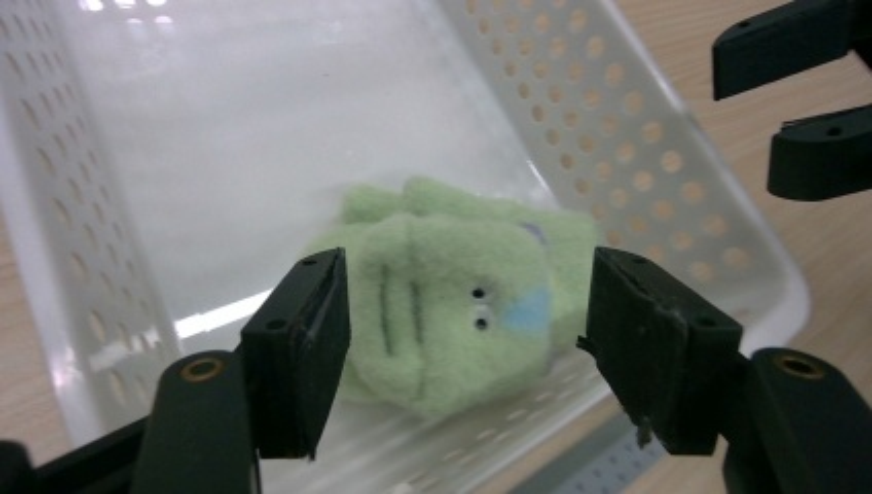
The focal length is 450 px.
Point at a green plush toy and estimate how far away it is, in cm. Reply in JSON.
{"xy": [453, 309], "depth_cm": 15.3}
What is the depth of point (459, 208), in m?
0.184
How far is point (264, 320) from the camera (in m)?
0.068
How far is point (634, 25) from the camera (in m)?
0.325
